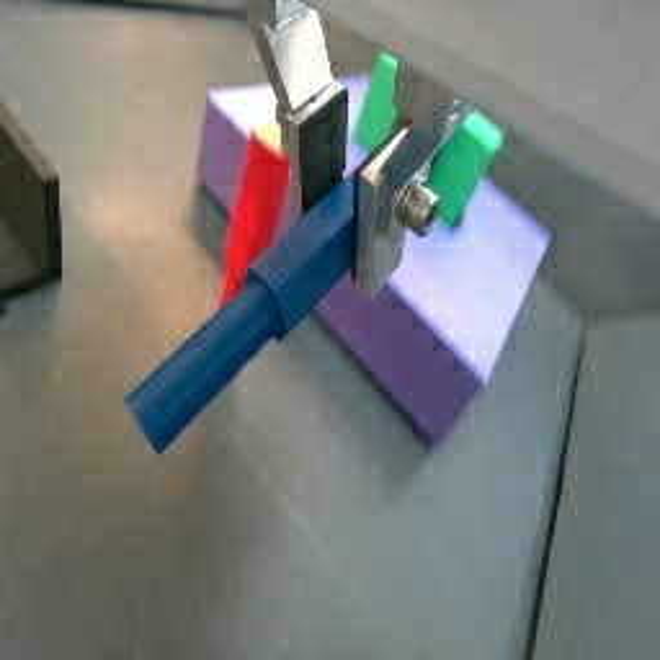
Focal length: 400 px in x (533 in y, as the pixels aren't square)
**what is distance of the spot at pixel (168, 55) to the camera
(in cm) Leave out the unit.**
41.3

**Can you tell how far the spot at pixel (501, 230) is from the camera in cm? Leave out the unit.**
35.2

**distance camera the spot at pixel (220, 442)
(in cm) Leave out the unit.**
20.0

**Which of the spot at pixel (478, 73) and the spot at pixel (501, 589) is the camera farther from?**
spot at pixel (501, 589)

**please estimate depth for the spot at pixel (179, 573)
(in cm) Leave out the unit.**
16.1

